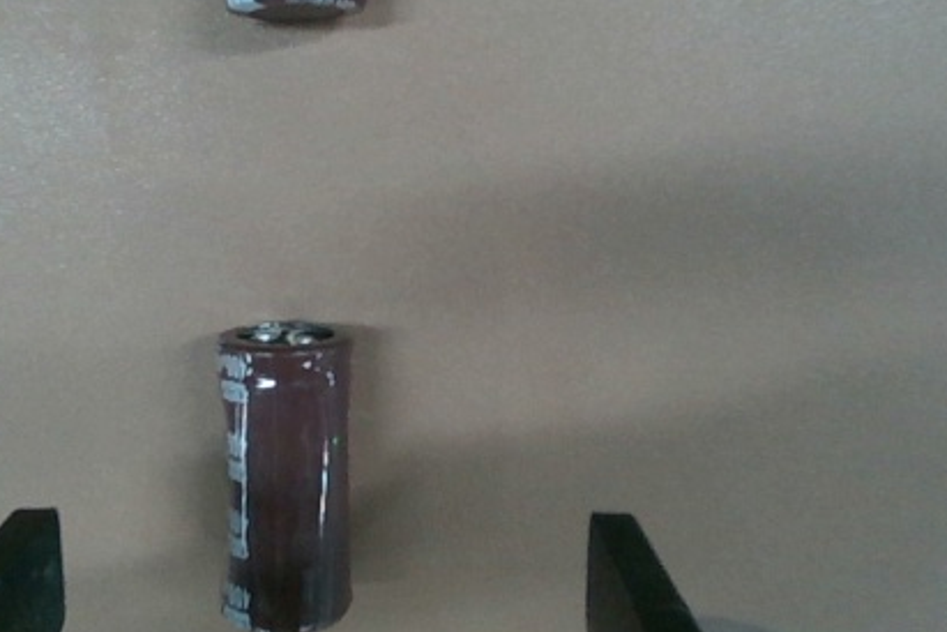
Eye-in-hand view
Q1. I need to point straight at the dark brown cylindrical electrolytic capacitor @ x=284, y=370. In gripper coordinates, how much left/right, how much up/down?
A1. You'd move 0.9 centimetres left and 3.1 centimetres up.

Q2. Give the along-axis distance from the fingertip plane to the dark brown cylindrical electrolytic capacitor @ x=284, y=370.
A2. 2.1 centimetres along the approach axis.

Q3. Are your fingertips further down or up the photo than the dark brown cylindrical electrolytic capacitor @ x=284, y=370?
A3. In the photo, the fingertips appear further down.

